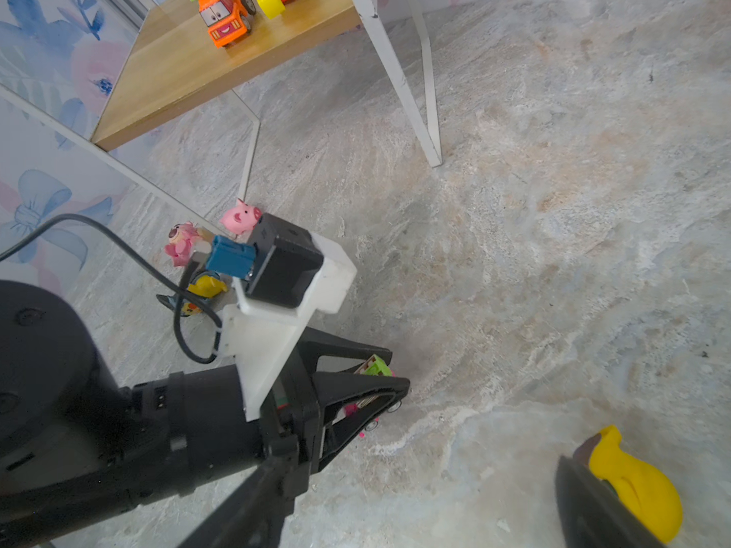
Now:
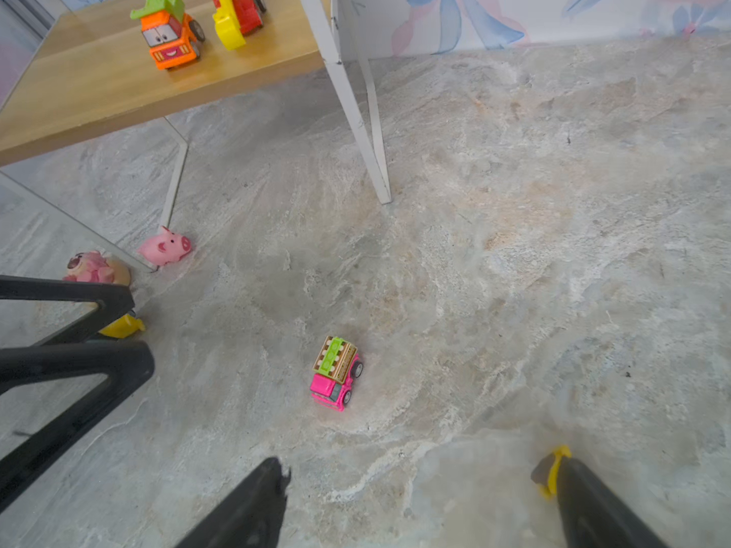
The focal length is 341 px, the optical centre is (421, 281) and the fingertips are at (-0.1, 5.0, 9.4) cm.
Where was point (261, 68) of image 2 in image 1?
[303, 33]
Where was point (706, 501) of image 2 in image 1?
out of view
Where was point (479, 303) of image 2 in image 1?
[530, 270]
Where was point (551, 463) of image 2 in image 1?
[595, 443]
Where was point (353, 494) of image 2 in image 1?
[394, 450]
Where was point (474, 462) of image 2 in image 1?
[514, 433]
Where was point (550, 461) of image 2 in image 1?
[594, 442]
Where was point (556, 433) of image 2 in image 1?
[608, 412]
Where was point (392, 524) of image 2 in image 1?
[430, 483]
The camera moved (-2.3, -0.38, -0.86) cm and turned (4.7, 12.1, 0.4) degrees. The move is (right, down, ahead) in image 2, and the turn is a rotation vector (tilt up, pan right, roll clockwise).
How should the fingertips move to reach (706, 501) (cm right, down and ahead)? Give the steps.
Same point in image 1: out of view, so can't triangulate
Depth ≈ 21.8 cm
Right of the camera ≈ 18.4 cm
Down from the camera ≈ 13.2 cm
From the fingertips = (right, down, depth) − fingertips = (18.4, 13.2, 21.8) − (-0.1, 5.0, 9.4) = (18.5, 8.2, 12.4) cm
Between the fingers? no
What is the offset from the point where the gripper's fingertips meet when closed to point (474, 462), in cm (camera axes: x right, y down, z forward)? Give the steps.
Same point in image 1: (514, 433)
Lens distortion: small
Corrected for the turn = (514, 433) rotated by (-4.7, -12.1, -0.4) degrees = (443, 461)
Parallax in x = 443 − 474 = -31 px
Pixels from centre = 443 − 421 = 22 px
Depth = (focal length × move right − pixels from centre × move ahead) ÷ parallax = (341 × (-2.3) − 22 × (-0.86)) ÷ (-31) = (-784.3 − (-18.92)) ÷ (-31) = -765.38 ÷ (-31) = 24.7 cm
Right of the camera ≈ 3.9 cm
Down from the camera ≈ 12.3 cm
From the fingertips = (right, down, depth) − fingertips = (3.9, 12.3, 24.7) − (-0.1, 5.0, 9.4) = (4.0, 7.3, 15.3) cm
Between the fingers? no
